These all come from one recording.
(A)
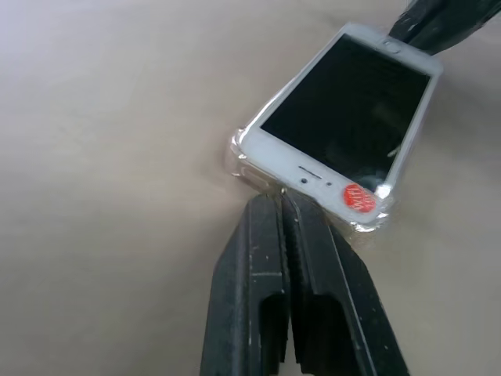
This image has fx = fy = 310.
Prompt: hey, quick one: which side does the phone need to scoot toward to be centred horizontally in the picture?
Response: Left.

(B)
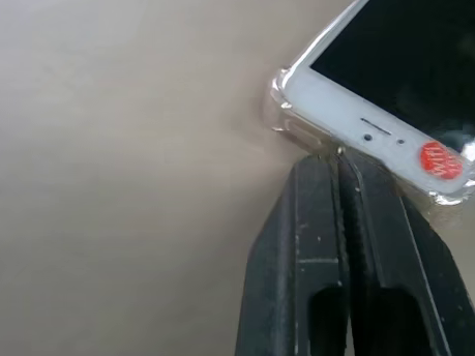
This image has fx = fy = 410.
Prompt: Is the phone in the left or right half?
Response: Right.

